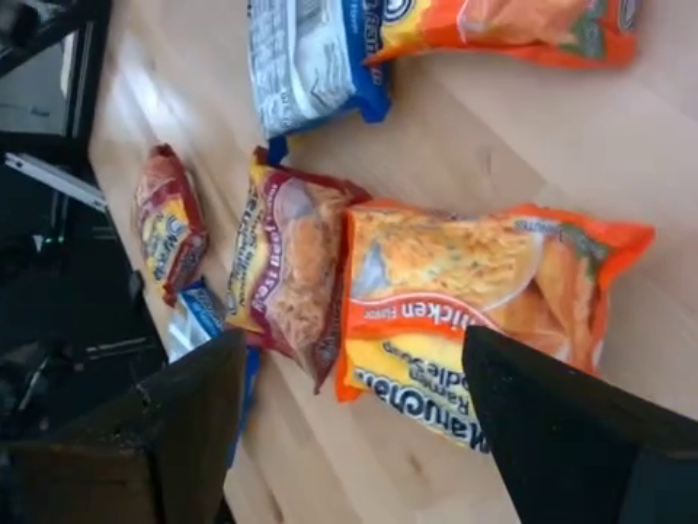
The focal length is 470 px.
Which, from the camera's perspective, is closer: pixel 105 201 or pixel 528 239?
pixel 528 239

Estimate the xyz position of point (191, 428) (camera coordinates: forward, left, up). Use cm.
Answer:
(6.8, 2.4, -2.5)

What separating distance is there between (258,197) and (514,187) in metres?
0.159

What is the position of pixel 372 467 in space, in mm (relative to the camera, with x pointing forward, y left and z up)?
(299, -14, -130)

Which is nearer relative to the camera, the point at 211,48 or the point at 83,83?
the point at 211,48

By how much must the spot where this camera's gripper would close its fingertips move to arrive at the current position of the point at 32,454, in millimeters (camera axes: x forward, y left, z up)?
(-75, 26, 4)

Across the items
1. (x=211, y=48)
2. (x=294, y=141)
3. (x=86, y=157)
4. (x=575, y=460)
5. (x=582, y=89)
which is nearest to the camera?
(x=575, y=460)

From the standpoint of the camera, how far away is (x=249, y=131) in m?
0.368

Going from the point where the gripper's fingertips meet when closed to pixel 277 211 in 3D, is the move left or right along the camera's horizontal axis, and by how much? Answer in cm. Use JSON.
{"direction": "left", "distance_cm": 4.4}

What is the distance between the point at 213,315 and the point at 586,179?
303mm

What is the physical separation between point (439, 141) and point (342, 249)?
76mm

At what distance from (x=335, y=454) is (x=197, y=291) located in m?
0.193

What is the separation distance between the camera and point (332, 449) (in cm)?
32.6

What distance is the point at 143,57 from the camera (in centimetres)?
50.7

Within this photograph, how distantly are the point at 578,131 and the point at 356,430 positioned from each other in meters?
0.214

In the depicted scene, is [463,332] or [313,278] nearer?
[463,332]

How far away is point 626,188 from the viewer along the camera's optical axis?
7.38 inches

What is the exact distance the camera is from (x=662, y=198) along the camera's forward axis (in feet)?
0.590

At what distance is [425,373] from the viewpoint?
22.2 cm

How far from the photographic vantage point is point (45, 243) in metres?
0.799

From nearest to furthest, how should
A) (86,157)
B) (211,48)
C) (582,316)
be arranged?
(582,316) → (211,48) → (86,157)

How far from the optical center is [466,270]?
0.665ft

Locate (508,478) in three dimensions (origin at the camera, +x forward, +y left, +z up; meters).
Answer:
(0.090, -0.029, -0.040)

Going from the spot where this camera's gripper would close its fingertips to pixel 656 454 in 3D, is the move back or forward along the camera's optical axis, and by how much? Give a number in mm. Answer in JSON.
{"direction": "back", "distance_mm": 52}

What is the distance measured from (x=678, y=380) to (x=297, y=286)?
0.589ft

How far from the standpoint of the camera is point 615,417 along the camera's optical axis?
0.220 feet

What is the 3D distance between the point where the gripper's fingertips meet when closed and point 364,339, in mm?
142
